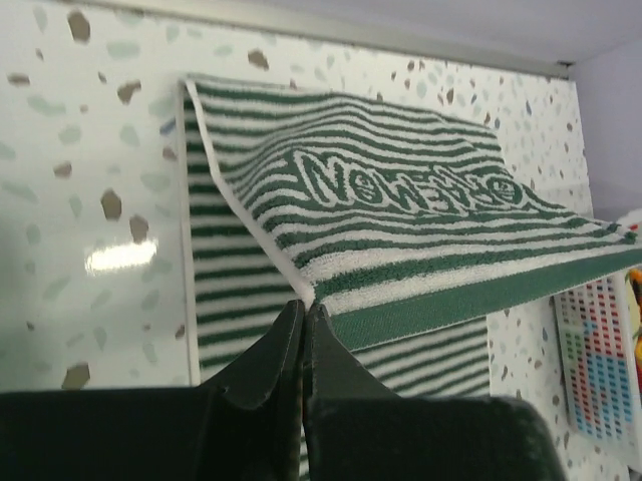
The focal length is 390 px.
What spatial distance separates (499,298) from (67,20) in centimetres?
31.8

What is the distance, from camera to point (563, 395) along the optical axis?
575 mm

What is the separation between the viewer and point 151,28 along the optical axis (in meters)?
0.282

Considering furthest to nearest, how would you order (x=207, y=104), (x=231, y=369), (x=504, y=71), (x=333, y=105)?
1. (x=504, y=71)
2. (x=333, y=105)
3. (x=207, y=104)
4. (x=231, y=369)

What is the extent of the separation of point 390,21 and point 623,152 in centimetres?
50.2

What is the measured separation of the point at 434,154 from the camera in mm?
410

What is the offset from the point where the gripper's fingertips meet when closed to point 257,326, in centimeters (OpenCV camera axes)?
(-4.8, 4.2, 16.5)

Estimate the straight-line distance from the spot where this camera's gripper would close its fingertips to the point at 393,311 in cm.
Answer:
4.3

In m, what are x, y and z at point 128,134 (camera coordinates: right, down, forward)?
(-0.138, -0.076, 0.269)

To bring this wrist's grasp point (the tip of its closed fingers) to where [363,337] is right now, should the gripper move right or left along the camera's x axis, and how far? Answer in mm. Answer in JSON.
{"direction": "right", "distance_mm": 23}

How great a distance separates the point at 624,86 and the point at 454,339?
54.0 cm

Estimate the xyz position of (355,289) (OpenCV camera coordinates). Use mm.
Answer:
(12, 19, 166)

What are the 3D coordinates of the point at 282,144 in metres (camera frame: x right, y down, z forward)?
(-0.037, -0.081, 0.319)

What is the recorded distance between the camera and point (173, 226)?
283 millimetres

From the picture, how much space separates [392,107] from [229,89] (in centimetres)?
17.9

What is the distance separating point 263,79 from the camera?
329 millimetres

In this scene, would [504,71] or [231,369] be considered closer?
[231,369]

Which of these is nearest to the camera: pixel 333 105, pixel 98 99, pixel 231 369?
pixel 231 369

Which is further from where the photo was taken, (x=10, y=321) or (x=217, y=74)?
(x=217, y=74)

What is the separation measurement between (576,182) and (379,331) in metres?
0.627

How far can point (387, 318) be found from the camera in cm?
16.7

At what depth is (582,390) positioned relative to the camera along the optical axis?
0.539m

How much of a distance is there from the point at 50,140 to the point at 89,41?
7.4cm

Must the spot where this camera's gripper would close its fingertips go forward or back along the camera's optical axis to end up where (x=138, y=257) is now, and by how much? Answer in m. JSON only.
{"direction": "forward", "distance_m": 0.121}

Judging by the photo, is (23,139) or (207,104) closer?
(23,139)

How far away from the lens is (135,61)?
275mm

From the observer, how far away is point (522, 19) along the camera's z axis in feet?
1.554
